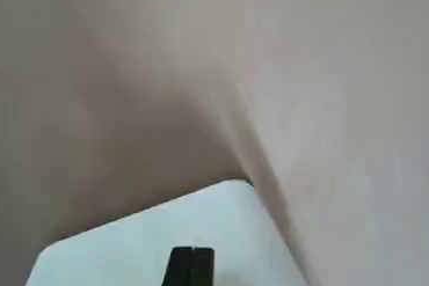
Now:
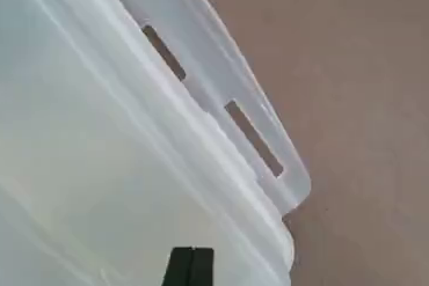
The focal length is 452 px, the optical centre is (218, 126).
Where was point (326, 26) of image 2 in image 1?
out of view
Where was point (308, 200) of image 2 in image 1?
out of view
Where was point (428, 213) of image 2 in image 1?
out of view
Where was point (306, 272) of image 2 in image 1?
out of view
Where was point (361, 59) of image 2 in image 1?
out of view
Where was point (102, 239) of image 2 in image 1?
out of view
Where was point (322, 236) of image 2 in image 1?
out of view
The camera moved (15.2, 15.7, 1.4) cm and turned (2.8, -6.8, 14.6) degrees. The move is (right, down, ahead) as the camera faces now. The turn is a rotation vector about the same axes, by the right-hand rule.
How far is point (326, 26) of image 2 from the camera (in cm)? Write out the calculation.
Match in image 1: out of view, so can't triangulate
Depth ≈ 27.6 cm
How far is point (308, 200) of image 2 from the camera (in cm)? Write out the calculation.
Match in image 1: out of view, so can't triangulate
Depth ≈ 31.2 cm
